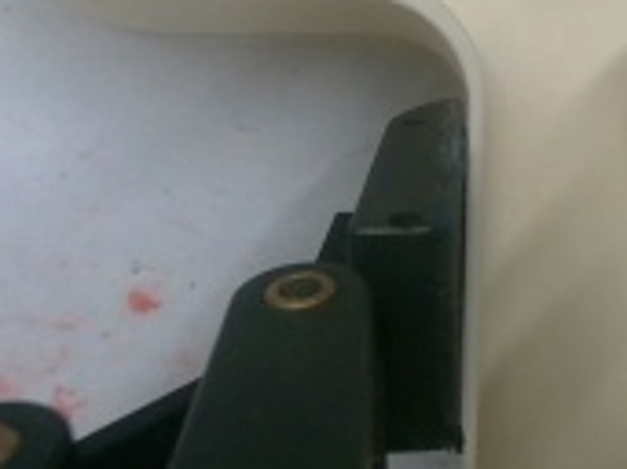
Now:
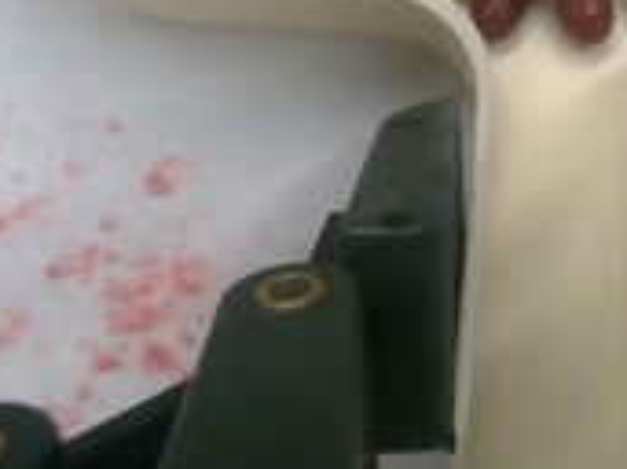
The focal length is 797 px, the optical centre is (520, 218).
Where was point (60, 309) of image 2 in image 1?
out of view
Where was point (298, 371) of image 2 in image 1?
on the gripper
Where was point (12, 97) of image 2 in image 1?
out of view
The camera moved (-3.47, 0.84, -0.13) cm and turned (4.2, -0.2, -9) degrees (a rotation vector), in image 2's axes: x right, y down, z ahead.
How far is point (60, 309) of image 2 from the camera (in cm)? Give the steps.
In image 1: out of view, so can't triangulate
Depth by eye ≈ 10.7 cm
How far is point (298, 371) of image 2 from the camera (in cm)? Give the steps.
In image 1: it moves with the camera, so can't triangulate
Depth by eye ≈ 5.4 cm
